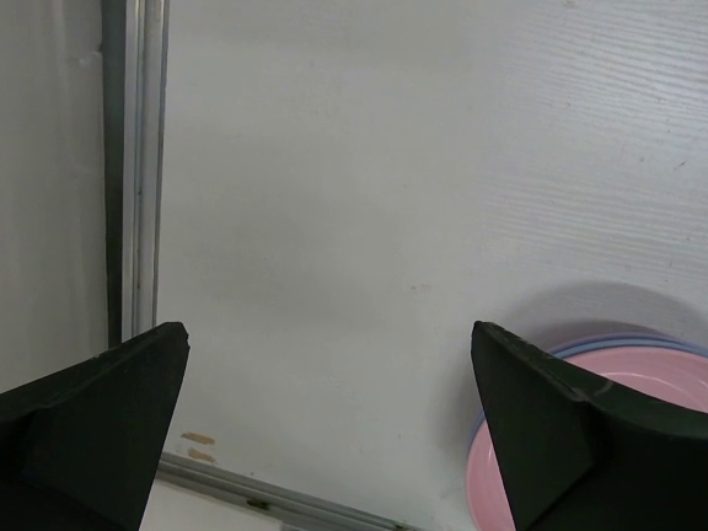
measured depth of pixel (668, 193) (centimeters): 29.4
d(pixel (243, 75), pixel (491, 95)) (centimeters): 16.2
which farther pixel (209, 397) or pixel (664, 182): pixel (209, 397)
